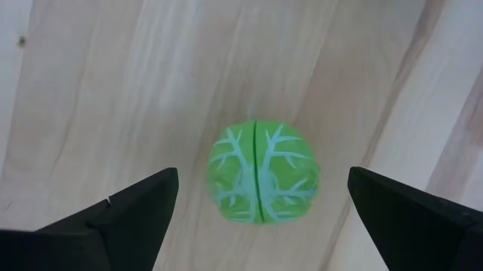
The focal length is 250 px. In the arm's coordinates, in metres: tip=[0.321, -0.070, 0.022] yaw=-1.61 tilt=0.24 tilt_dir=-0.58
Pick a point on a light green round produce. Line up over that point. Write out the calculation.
Light green round produce: pixel (264, 175)
Where the gripper would land: (265, 180)
Error right in the image ~ -0.003 m
Error up in the image ~ 0.007 m
Image right, in the arm's axes = (cos(yaw), sin(yaw)) = (cos(-1.61), sin(-1.61)) = (-0.039, -0.999)
Image up, in the arm's axes = (-sin(yaw), cos(yaw)) = (0.999, -0.039)
Move = error right * image right + error up * image up = -0.003 * (-0.039, -0.999) + 0.007 * (0.999, -0.039) = (0.007, 0.003) m
New position = tip + move = (0.321, -0.070) + (0.007, 0.003) = (0.328, -0.067) m
Distance to move = sqrt(0.007**2 + 0.003**2) = 0.008 m
Lined up before moving (within 0.02 m)? 0.008 < 0.02, so yes
